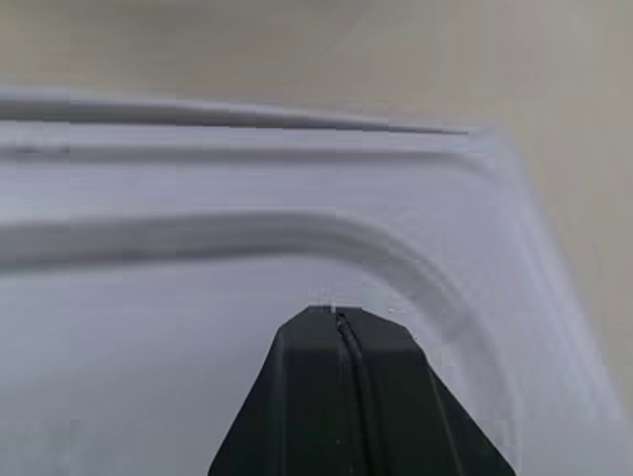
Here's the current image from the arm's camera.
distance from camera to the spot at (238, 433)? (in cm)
roughly 6.8 cm

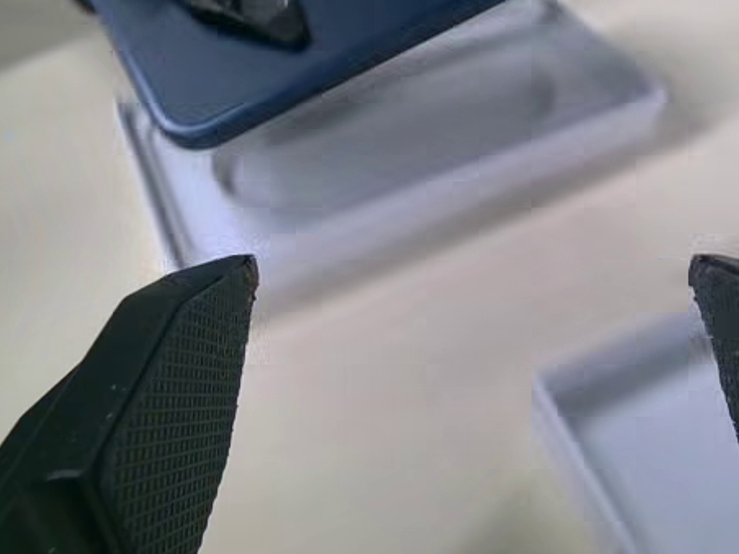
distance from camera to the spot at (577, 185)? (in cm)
roughly 21.2 cm

